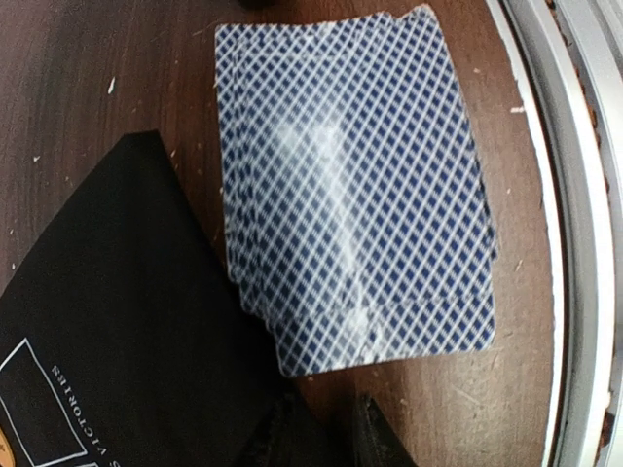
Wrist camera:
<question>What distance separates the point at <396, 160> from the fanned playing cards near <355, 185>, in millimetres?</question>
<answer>13</answer>
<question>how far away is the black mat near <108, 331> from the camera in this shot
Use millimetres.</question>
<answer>112</answer>
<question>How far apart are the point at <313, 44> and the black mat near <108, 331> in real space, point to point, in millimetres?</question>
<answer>131</answer>
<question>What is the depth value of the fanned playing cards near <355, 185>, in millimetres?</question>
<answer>84</answer>
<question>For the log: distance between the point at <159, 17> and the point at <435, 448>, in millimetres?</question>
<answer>233</answer>
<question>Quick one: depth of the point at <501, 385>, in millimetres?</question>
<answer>99</answer>
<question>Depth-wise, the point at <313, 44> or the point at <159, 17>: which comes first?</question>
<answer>point at <313, 44></answer>
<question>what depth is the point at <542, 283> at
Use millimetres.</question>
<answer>99</answer>
